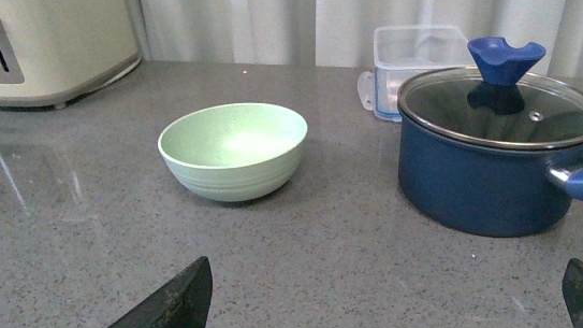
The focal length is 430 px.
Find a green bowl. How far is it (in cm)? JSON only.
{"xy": [233, 151], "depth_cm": 44.3}
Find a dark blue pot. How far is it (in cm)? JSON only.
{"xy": [496, 161], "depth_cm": 30.5}
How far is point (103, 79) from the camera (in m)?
0.647
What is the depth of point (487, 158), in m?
0.305
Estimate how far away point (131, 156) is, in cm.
46.8
